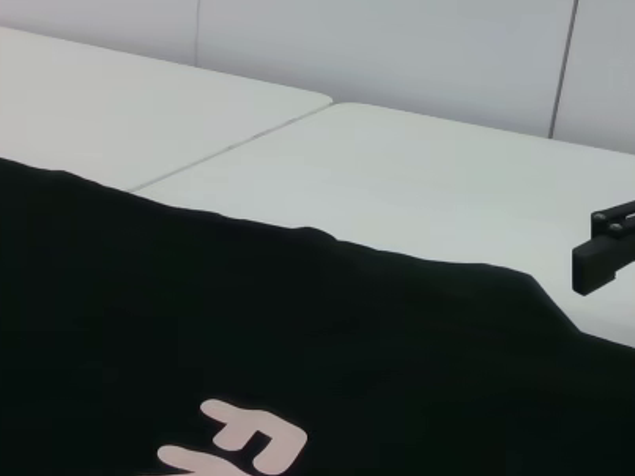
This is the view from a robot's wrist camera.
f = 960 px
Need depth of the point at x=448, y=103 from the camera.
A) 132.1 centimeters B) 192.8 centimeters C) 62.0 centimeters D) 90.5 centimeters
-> D
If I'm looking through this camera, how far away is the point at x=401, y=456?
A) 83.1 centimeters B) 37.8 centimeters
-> B
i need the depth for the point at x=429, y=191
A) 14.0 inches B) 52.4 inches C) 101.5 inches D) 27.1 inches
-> D
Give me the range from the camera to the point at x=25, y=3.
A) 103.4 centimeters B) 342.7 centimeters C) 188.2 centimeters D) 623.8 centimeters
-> A
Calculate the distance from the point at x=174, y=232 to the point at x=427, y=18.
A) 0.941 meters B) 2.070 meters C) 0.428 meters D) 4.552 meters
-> C
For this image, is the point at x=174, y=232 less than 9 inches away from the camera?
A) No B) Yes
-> A
